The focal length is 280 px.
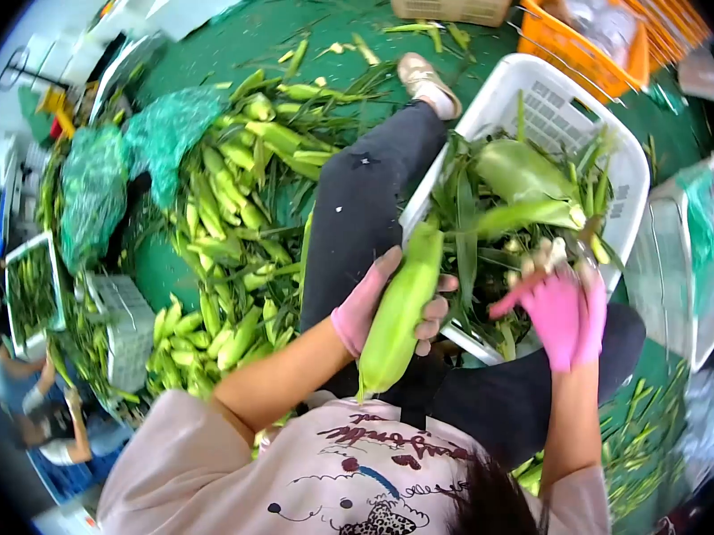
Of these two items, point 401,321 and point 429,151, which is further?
point 429,151

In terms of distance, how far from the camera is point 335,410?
0.285 m

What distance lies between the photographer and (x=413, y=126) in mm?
503

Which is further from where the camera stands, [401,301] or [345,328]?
[345,328]

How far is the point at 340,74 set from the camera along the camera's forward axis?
746 millimetres

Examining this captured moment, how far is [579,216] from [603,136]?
0.412 metres

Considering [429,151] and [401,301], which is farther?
[429,151]

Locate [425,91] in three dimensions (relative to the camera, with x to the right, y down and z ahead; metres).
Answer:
(0.175, -0.451, 0.582)

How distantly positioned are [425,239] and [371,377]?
0.520ft

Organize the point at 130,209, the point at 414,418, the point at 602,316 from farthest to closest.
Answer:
the point at 130,209
the point at 414,418
the point at 602,316

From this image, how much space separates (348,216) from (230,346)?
58.1 centimetres

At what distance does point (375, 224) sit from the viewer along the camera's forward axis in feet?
1.215

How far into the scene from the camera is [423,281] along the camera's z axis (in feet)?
0.925

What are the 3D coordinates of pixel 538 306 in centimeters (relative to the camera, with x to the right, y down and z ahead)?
(22.4, 5.0, 28.4)

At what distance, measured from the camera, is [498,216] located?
1.054ft

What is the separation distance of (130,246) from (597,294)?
152.5cm

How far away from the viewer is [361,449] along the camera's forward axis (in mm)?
190

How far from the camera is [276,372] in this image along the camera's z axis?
12.35 inches

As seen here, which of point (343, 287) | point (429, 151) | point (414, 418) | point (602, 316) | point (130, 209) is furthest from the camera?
point (130, 209)

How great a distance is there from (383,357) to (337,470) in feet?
0.424

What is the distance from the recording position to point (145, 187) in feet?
2.961

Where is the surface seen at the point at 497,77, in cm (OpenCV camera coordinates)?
(27.4, -37.1, 38.7)

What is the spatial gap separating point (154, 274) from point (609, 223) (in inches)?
60.21
